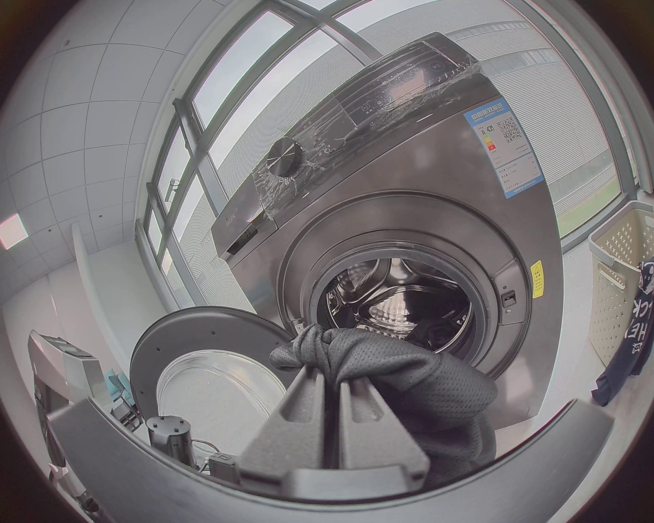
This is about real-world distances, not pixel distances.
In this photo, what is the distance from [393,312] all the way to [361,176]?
1.654 ft

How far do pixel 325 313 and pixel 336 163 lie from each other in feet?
0.97

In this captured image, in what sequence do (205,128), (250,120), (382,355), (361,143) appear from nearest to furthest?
(382,355)
(361,143)
(250,120)
(205,128)

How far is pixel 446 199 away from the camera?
0.586 ft

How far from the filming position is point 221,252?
1.228 feet

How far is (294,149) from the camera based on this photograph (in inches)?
8.68

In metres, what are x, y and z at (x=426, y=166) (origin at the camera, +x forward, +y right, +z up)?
(0.174, 0.115, 0.110)

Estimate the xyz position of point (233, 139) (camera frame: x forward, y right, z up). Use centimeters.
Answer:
(119.2, -78.4, 101.9)

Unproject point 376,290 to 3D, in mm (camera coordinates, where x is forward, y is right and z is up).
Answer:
(587, 168, -101)

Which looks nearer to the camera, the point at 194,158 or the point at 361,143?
the point at 361,143

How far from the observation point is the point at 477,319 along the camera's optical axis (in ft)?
0.67

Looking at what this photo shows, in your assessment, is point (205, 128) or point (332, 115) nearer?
point (332, 115)

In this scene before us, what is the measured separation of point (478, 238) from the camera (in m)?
0.18

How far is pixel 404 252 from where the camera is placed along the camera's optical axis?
22.3 centimetres

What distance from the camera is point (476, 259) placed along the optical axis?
19.0 centimetres

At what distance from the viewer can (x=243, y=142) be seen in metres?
1.17

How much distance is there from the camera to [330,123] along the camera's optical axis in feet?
0.64

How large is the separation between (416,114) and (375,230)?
15.5 cm

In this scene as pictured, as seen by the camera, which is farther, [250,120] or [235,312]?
[250,120]

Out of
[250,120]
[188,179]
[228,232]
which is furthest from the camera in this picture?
[188,179]

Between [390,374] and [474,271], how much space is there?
0.21 m

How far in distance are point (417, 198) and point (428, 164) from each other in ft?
0.14

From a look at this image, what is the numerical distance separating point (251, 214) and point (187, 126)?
2.02 meters
